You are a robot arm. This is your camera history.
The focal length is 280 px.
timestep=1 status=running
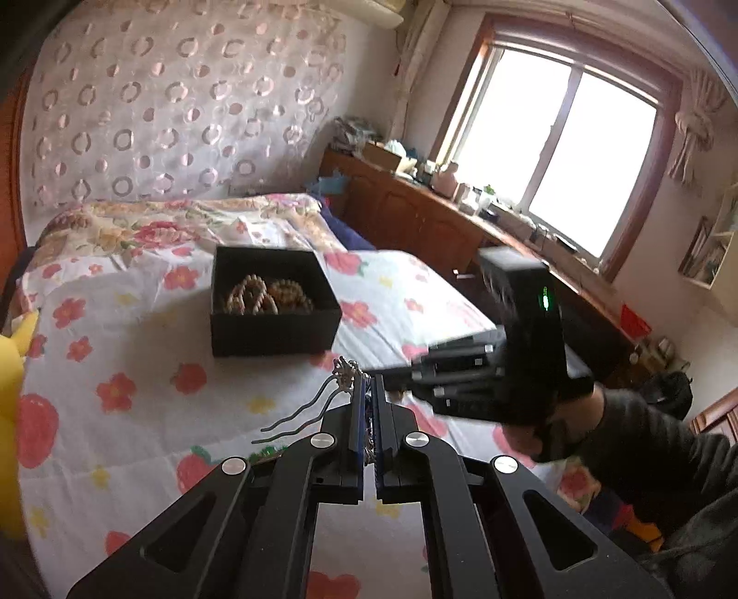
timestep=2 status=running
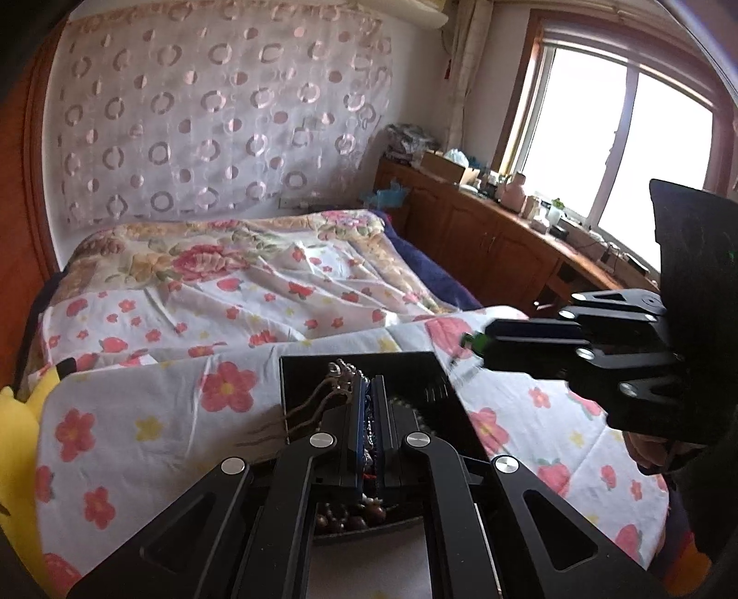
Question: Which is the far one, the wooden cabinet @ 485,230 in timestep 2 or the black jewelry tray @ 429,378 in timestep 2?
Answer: wooden cabinet

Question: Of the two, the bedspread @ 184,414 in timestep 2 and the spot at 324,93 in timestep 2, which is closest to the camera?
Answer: bedspread @ 184,414 in timestep 2

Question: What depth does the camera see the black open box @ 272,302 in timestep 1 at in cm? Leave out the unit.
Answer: 30.0

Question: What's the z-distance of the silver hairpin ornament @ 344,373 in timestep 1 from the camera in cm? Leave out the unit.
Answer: 15.0

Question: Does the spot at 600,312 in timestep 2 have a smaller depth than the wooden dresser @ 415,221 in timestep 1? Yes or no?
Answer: yes

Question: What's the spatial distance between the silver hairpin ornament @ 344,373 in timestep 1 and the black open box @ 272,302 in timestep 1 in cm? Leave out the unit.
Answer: 18.2

